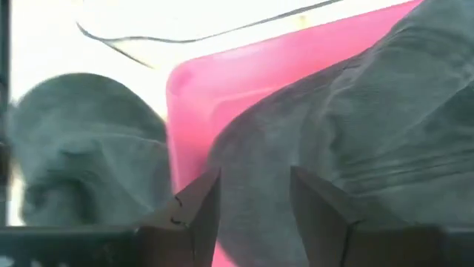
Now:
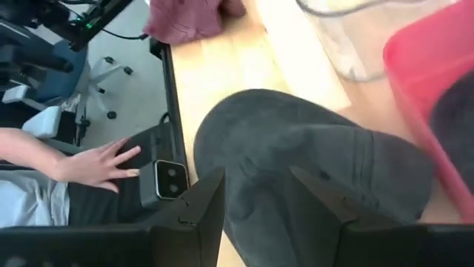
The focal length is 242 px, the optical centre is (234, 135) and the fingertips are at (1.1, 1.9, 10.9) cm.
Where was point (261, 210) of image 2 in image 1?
[56, 205]
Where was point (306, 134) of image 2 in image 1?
[95, 142]
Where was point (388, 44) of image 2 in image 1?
[175, 74]
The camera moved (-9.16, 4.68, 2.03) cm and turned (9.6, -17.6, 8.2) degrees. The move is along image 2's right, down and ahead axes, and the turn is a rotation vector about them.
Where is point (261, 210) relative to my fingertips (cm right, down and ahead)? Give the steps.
In image 1: (56, 205)
Lens distortion: small
Without the rotation = (56, 205) rotated by (-9.6, 17.6, -8.2) degrees = (157, 255)
Shift in x = 157 - 261 = -104 px
Pixels from centre = 157 - 234 = -77 px
Depth = (focal length · move right - pixels from centre · move ahead) / shift = (242 · (-9.16) - (-77) · 2.03) / (-104) = (-2216.72 - (-156.31)) / (-104) = -2060.41 / (-104) = 19.8 cm
Right of the camera = (x - centre x) · depth / focal length = (261 - 234) · 19.8 / 242 = 2.2 cm
Down from the camera = (y - centre y) · depth / focal length = (210 - 135) · 19.8 / 242 = 6.1 cm
From the fingertips = (right, down, depth) - fingertips = (2.2, 6.1, 19.8) - (1.1, 1.9, 10.9) = (1.1, 4.2, 8.9) cm
Would closing now pinch that exact spot? no
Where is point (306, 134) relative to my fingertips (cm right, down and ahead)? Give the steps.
In image 1: (95, 142)
Lens distortion: small
Without the rotation = (95, 142) rotated by (-9.6, 17.6, -8.2) degrees = (184, 193)
Shift in x = 184 - 306 = -122 px
Pixels from centre = 184 - 234 = -50 px
Depth = (focal length · move right - pixels from centre · move ahead) / shift = (242 · (-9.16) - (-50) · 2.03) / (-122) = (-2216.72 - (-101.5)) / (-122) = -2115.22 / (-122) = 17.3 cm
Right of the camera = (x - centre x) · depth / focal length = (306 - 234) · 17.3 / 242 = 5.1 cm
Down from the camera = (y - centre y) · depth / focal length = (134 - 135) · 17.3 / 242 = -0.1 cm
From the fingertips = (right, down, depth) - fingertips = (5.1, -0.1, 17.3) - (1.1, 1.9, 10.9) = (4.0, -2.0, 6.4) cm
Would closing now pinch that exact spot? no
